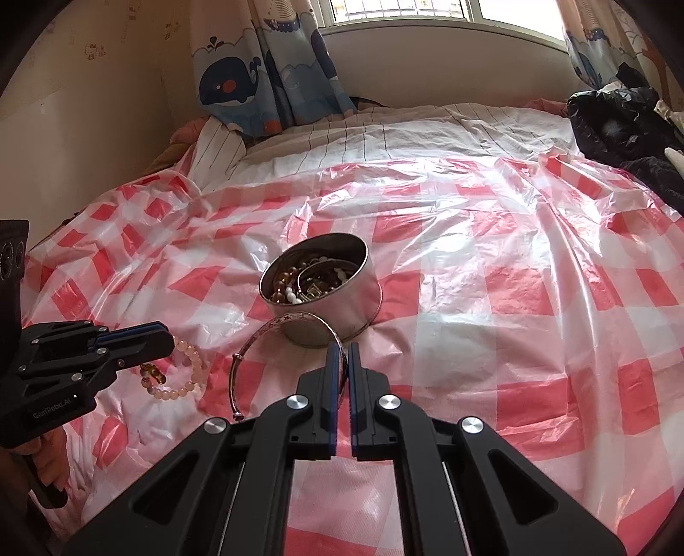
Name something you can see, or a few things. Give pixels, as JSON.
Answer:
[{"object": "blue whale-print curtain", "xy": [240, 69]}]

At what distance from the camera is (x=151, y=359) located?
12.5cm

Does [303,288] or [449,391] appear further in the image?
[303,288]

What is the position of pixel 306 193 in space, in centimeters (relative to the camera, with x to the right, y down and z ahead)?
(-6.5, -16.2, 43.8)

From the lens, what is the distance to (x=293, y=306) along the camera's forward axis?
184mm

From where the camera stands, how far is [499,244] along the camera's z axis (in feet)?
0.747

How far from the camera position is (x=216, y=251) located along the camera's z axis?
32.3cm

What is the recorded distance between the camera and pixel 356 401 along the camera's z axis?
0.269 feet

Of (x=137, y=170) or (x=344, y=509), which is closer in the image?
(x=344, y=509)

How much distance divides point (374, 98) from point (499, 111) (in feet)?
1.554

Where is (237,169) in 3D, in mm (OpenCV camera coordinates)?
(-322, -352, 692)

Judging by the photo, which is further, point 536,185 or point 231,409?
point 536,185

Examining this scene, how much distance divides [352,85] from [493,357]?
41.55 inches

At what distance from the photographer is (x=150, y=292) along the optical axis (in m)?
0.264

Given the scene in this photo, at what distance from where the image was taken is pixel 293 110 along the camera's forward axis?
2.536ft

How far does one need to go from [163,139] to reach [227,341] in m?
1.235

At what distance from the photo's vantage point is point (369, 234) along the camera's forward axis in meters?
0.301

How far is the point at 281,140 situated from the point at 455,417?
2.794ft
